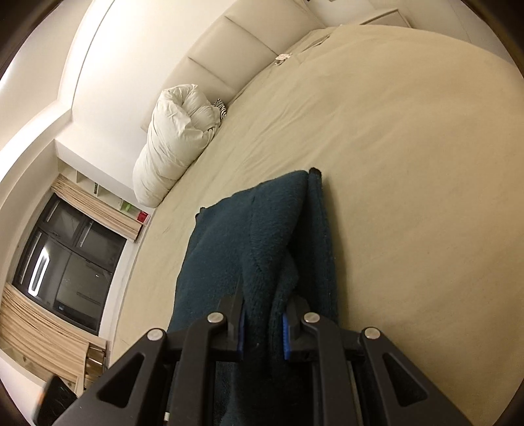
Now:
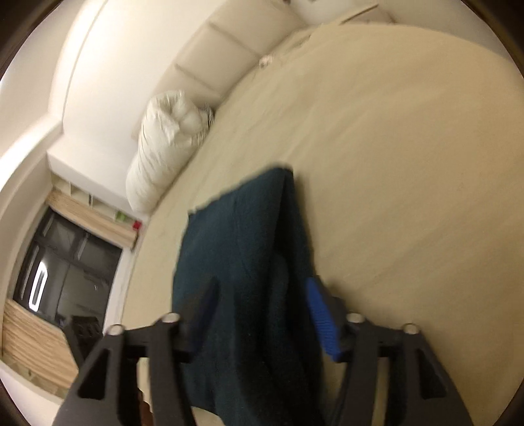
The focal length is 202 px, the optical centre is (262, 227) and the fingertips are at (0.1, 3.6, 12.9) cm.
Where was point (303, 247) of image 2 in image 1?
[327, 255]
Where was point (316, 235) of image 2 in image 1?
[346, 244]
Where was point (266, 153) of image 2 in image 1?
[287, 151]
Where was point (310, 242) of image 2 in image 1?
[340, 251]
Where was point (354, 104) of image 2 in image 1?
[387, 107]
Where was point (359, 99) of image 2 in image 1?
[391, 103]
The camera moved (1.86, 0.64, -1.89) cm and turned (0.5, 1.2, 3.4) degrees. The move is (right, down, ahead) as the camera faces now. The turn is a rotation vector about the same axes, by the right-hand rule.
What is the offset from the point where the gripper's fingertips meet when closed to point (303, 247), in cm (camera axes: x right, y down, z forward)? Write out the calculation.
In image 1: (327, 255)
Lens distortion: too large to triangulate
Estimated depth ≈ 15.7 cm
Right of the camera = (x - centre x) × depth / focal length = (303 - 262) × 15.7 / 202 = 3.2 cm
Down from the camera = (y - centre y) × depth / focal length = (247 - 227) × 15.7 / 202 = 1.6 cm
From the fingertips = (right, down, depth) - fingertips = (3.2, 1.6, 15.7) - (0.1, 3.6, 12.9) = (3.1, -2.0, 2.8) cm
Between the fingers? no
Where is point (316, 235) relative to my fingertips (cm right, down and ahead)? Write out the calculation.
In image 1: (346, 244)
Lens distortion: too large to triangulate
Estimated depth ≈ 16.1 cm
Right of the camera = (x - centre x) × depth / focal length = (316 - 262) × 16.1 / 202 = 4.3 cm
Down from the camera = (y - centre y) × depth / focal length = (235 - 227) × 16.1 / 202 = 0.6 cm
From the fingertips = (right, down, depth) - fingertips = (4.3, 0.6, 16.1) - (0.1, 3.6, 12.9) = (4.2, -3.0, 3.2) cm
Between the fingers? no
